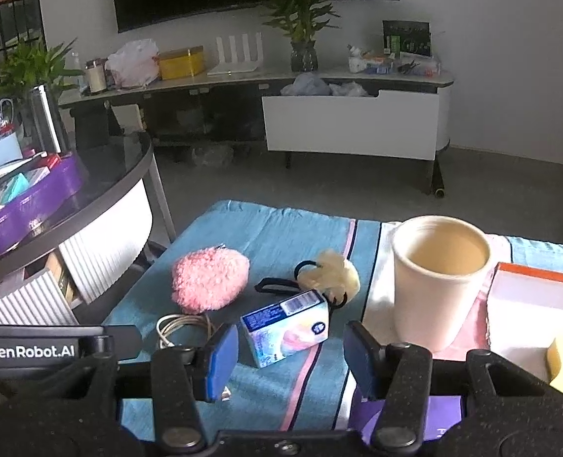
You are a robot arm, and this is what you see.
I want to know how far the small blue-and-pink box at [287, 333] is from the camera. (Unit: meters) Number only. 0.301
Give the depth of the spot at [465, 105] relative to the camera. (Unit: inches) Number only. 53.4
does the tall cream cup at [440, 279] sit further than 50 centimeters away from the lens No
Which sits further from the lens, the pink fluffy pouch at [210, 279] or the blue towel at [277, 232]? blue towel
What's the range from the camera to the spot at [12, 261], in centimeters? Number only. 42.0
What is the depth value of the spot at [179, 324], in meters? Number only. 0.358
